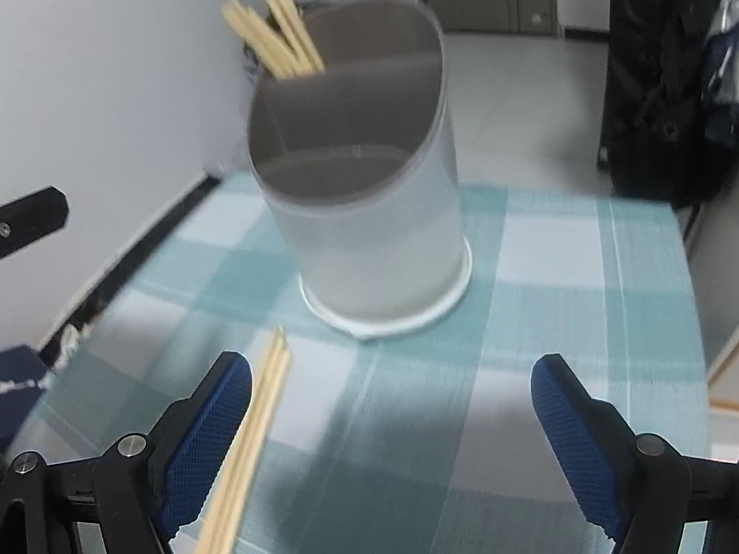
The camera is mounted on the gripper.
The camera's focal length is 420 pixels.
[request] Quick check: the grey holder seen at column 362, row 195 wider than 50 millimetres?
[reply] yes
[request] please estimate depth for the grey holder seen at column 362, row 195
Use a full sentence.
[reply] Relative to the camera, the grey holder seen at column 362, row 195 sits at a depth of 179 millimetres.
